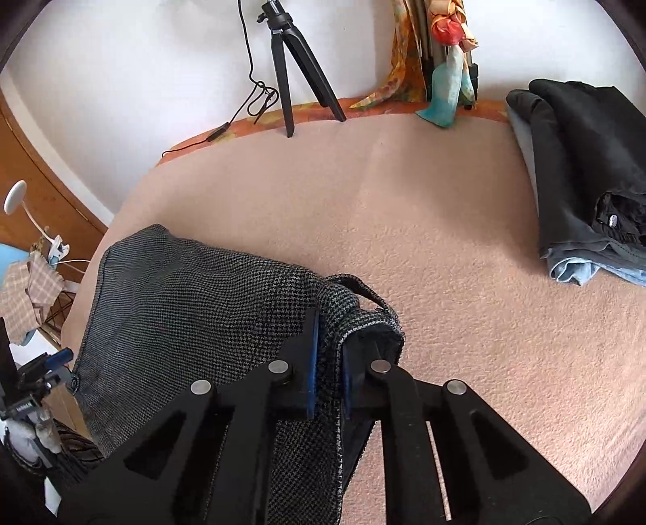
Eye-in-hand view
Input: What's the distance from my viewpoint to the spot at (428, 92)?
a: 2.6 in
b: 5.4 in
c: 11.4 in
Output: c
Input: Find out if the black tripod seen at (303, 63) is farther than 5 in from the camera
a: No
b: Yes
Output: b
Input: i need the depth for the colourful scarf seen at (447, 86)
a: 22.5 in
b: 8.2 in
c: 5.0 in
d: 13.6 in
Output: b
Input: depth from camera for the spot at (399, 64)
a: 10.5 in
b: 22.7 in
Output: a
Input: How far would I have to move to get from the spot at (192, 351) to the black tripod seen at (303, 63) in a straight line?
a: 13.9 in
b: 9.0 in
Output: a
Input: Given 4 in, is the spot at (192, 351) nearer the camera than that?
a: No
b: Yes
Output: a
Input: What is the distance between the camera and the spot at (262, 61)?
a: 13.2 in
b: 23.6 in
Output: a
